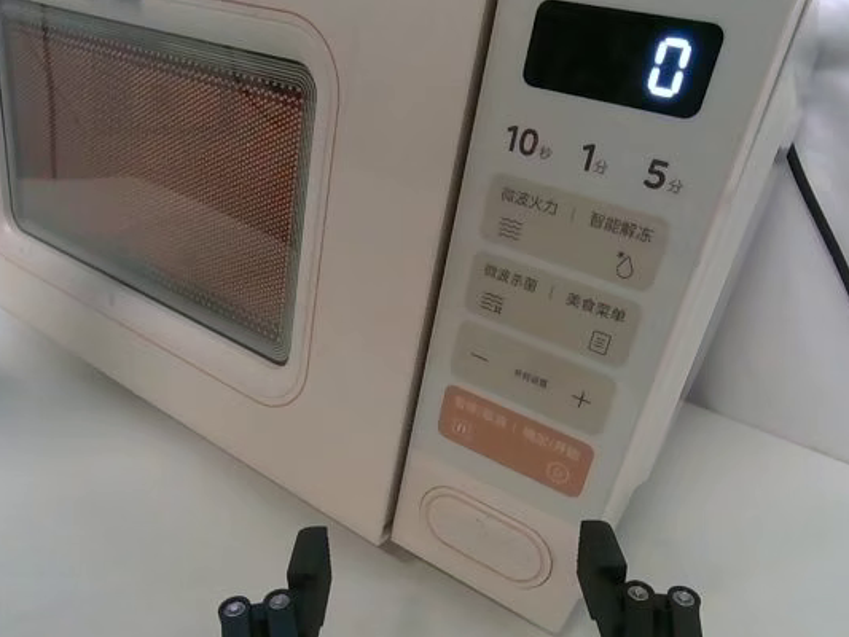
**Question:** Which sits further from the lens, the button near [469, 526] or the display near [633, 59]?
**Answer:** the button

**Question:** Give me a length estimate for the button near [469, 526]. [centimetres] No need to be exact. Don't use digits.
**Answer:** six centimetres

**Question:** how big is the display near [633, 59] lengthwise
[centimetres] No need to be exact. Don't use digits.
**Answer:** five centimetres

